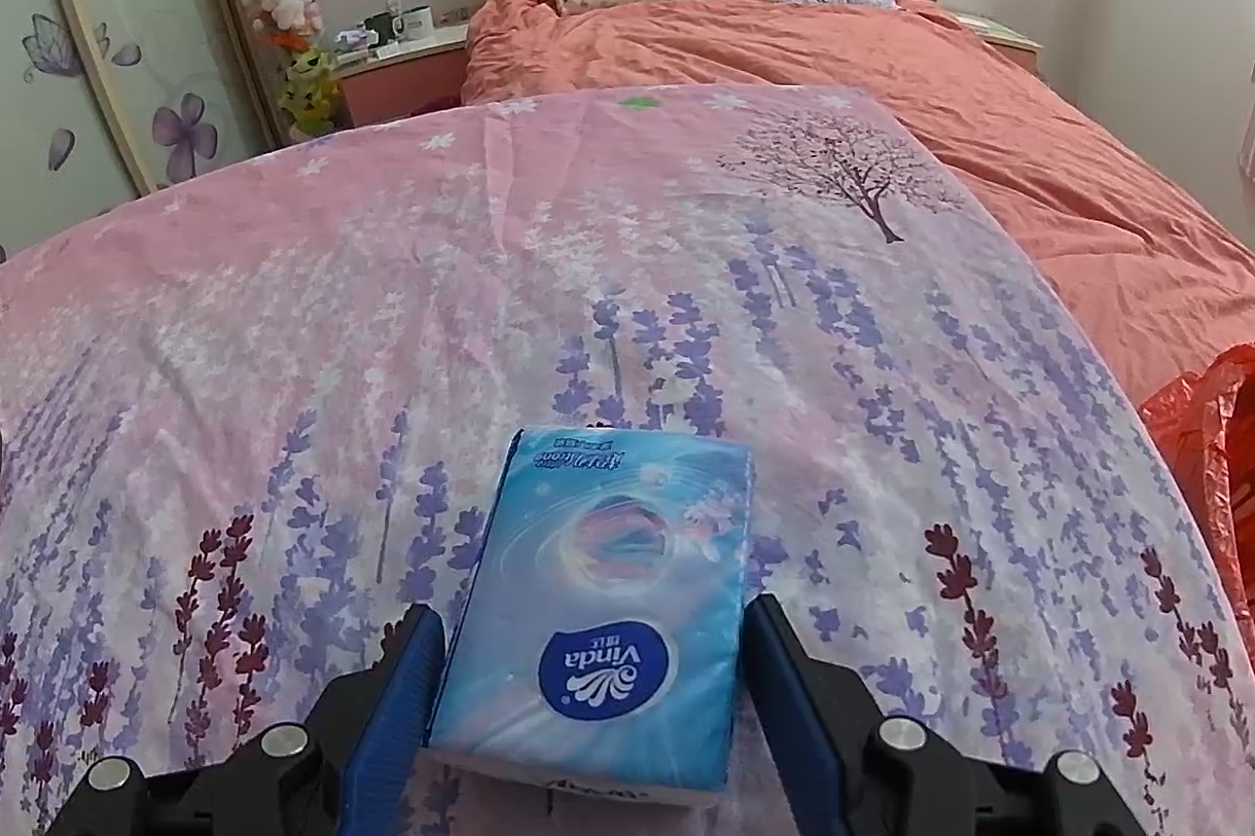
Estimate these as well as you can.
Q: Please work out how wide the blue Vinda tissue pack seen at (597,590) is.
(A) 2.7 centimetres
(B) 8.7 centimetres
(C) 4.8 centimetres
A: (C) 4.8 centimetres
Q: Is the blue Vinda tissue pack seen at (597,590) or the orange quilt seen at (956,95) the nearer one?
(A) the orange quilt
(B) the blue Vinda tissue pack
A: (B) the blue Vinda tissue pack
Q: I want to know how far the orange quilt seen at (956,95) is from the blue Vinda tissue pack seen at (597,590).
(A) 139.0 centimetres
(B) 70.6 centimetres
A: (A) 139.0 centimetres
